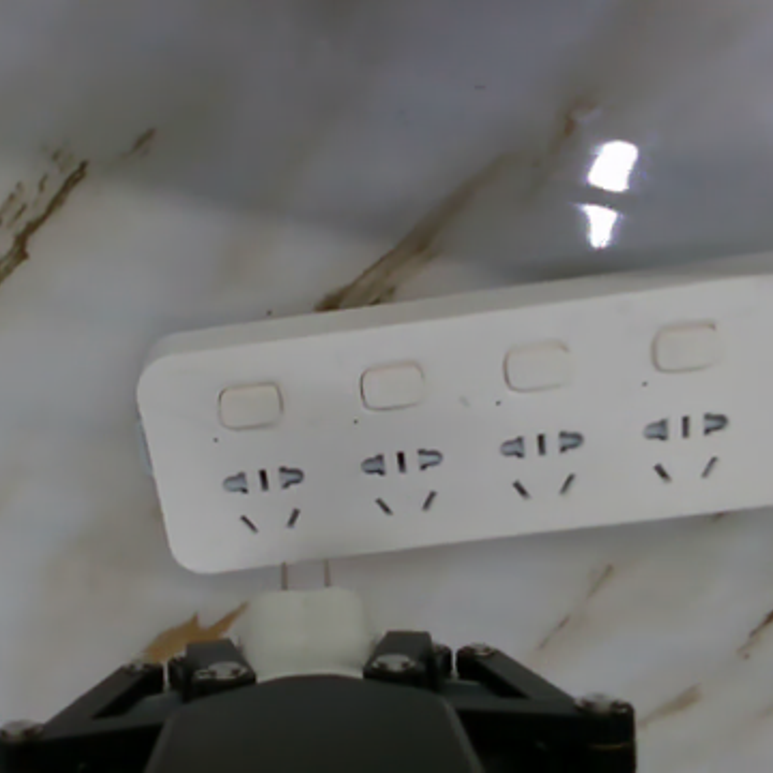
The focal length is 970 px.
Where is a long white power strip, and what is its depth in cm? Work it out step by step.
Position in the image: (619, 398)
Edge pixels: (490, 292), (523, 532)
Size in pixels = sqrt((523 - 490)^2 + (532 - 292)^2) = 242 px
True size: about 7.6 cm
Distance = focal length * true size / size in pixels = 970 * 7.6 / 242 = 30.5 cm
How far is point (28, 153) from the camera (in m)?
0.288
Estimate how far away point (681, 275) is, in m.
0.282
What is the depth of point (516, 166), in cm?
29.0
